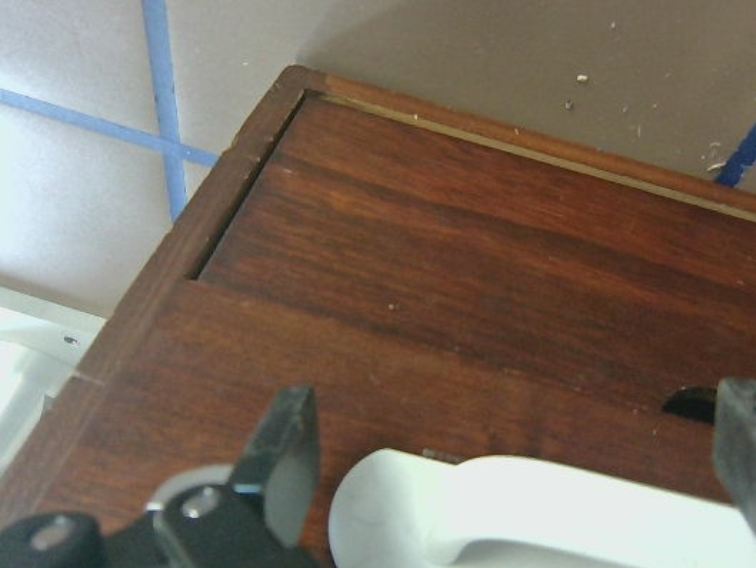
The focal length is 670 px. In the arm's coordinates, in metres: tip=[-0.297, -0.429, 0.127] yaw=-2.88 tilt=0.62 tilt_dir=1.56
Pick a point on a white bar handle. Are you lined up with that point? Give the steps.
White bar handle: pixel (545, 512)
Going straight down, the gripper lands at: (571, 77)
Offset right in the picture ~ 0.011 m (measured in the arm's xy plane; from this camera angle, the point appears left of the landing spot)
Offset up in the picture ~ -0.041 m
Picture right, in the arm's axes = (cos(yaw), sin(yaw)) = (cos(-2.88), sin(-2.88)) = (-0.966, -0.259)
Picture up, in the arm's axes = (-sin(yaw), cos(yaw)) = (0.259, -0.966)
Move = offset right * picture right + offset up * picture up = 0.011 * (-0.966, -0.259) + (-0.041) * (0.259, -0.966) = (-0.021, 0.037) m
Goal = tip + move = (-0.297, -0.429) + (-0.021, 0.037) = (-0.318, -0.392) m
Length of the move = sqrt((-0.021)**2 + 0.037**2) = 0.043 m
Lined up (within 0.02 m)? 0.043 >= 0.02, so no
